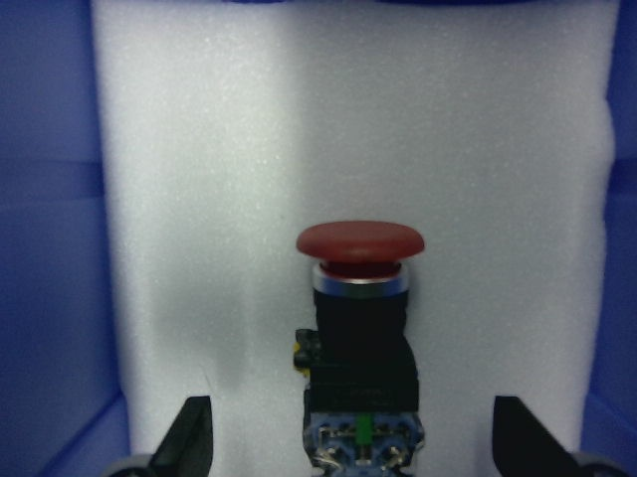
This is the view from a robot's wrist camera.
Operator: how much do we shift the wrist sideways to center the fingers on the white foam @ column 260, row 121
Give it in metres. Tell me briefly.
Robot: I'd say 0.033 m left.
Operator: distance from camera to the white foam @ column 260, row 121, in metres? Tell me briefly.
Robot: About 0.156 m.
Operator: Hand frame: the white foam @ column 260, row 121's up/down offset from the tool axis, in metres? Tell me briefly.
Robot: Target offset 0.097 m up.
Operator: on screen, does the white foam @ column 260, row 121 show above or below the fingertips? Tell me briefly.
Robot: The white foam @ column 260, row 121 appears above the fingertips in the camera image.
